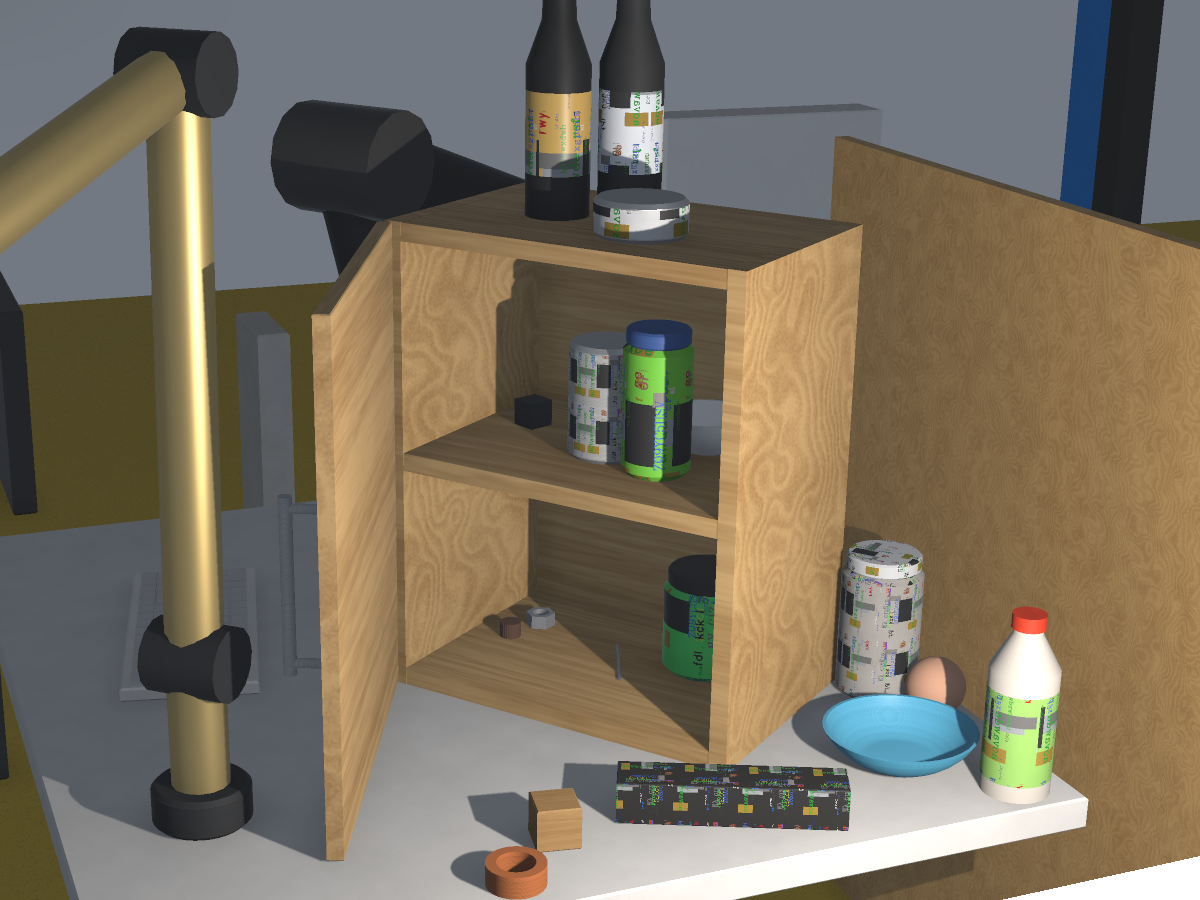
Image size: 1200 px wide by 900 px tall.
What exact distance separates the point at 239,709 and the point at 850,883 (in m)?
1.170

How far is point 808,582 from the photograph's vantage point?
5.977 feet

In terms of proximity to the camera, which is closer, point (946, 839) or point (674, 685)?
point (946, 839)

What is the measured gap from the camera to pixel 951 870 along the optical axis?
8.057 ft

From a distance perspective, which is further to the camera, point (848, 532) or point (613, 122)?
point (848, 532)

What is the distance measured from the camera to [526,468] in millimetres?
1788

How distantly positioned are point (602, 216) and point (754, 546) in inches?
12.43

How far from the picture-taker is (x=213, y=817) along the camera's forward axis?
1594 millimetres

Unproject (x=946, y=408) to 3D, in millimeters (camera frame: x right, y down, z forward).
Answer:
(419, -50, 2356)

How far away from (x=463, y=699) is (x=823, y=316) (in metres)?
0.502

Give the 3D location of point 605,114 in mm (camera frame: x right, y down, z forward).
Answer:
(5, -306, 1776)

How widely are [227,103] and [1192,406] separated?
1010 mm

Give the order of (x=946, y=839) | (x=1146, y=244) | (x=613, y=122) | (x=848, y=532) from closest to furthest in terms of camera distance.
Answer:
(x=946, y=839) < (x=613, y=122) < (x=1146, y=244) < (x=848, y=532)

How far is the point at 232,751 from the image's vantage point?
5.753 ft

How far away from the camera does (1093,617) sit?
212.4 centimetres

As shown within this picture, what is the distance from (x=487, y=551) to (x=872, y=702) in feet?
1.401

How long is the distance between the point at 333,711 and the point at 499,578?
50.3cm

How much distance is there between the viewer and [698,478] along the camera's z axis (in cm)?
177.0

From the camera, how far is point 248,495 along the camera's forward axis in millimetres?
3812

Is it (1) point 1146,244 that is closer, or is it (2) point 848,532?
(1) point 1146,244

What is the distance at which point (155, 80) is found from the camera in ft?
4.593

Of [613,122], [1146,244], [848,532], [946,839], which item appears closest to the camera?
[946,839]

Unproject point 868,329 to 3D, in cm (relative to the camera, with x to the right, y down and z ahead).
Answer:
(34.6, -15.5, 251.0)
